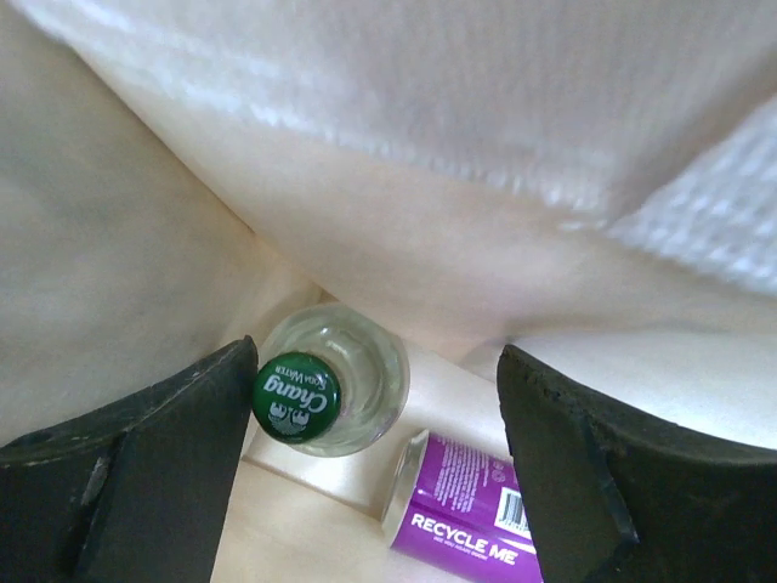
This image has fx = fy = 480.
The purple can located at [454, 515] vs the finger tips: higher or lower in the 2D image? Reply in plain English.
The purple can located at [454, 515] is lower in the 2D image.
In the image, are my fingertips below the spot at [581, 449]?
No.
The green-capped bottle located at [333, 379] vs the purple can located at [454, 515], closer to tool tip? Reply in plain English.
The fingertips lie closer to one of the green-capped bottle located at [333, 379] and the purple can located at [454, 515]: the green-capped bottle.
